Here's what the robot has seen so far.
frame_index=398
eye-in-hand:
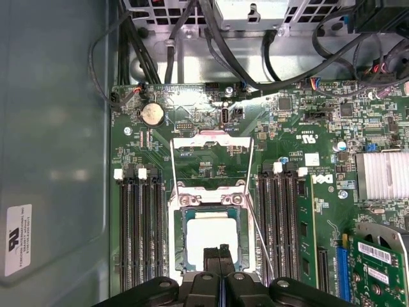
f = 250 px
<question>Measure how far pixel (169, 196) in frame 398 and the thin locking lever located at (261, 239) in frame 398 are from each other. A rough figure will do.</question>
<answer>9 cm.</answer>
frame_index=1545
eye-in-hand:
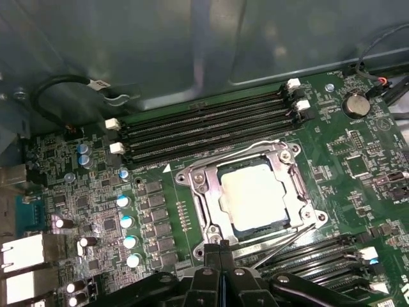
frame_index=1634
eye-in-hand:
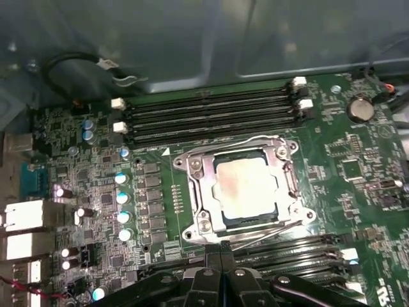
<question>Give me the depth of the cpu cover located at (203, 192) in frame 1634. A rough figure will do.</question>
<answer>19 cm.</answer>
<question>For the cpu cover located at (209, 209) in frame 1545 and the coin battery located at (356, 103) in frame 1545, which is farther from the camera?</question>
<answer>The coin battery.</answer>
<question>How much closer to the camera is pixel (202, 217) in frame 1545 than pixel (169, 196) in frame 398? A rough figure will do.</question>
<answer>4 cm.</answer>
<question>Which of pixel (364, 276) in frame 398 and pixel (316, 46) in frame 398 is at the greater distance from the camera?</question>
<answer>Pixel (316, 46) in frame 398.</answer>
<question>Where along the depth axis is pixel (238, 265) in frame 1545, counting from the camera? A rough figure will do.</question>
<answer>18 cm.</answer>
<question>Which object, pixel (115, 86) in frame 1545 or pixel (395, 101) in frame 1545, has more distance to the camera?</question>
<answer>Pixel (395, 101) in frame 1545.</answer>
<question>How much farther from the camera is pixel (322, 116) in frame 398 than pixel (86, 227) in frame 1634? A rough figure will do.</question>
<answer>4 cm.</answer>
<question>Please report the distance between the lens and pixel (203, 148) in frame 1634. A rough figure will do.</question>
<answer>20 cm.</answer>
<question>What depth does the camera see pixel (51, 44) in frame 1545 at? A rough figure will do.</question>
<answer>13 cm.</answer>
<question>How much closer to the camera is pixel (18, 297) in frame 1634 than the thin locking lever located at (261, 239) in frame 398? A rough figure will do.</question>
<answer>6 cm.</answer>
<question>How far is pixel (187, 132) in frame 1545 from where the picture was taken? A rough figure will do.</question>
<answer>20 cm.</answer>
